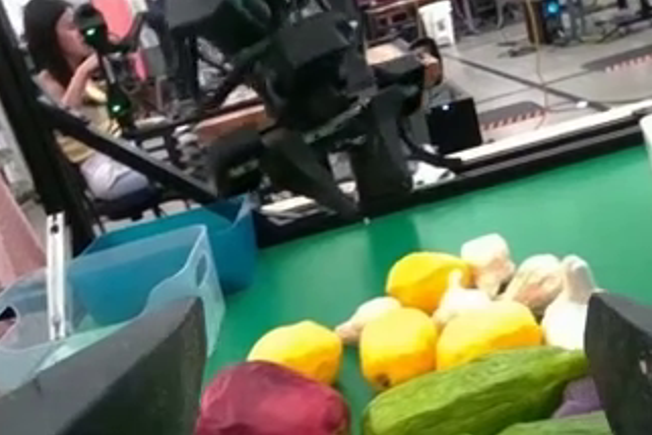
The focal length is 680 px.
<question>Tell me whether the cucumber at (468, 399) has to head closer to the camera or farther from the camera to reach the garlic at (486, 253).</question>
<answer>Farther.</answer>
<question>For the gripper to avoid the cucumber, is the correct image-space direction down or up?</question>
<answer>Up.</answer>
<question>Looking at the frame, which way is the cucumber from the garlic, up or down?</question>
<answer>Down.</answer>
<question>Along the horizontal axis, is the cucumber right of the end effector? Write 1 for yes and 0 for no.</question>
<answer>1</answer>
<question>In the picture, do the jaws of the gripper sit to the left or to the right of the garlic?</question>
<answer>Left.</answer>
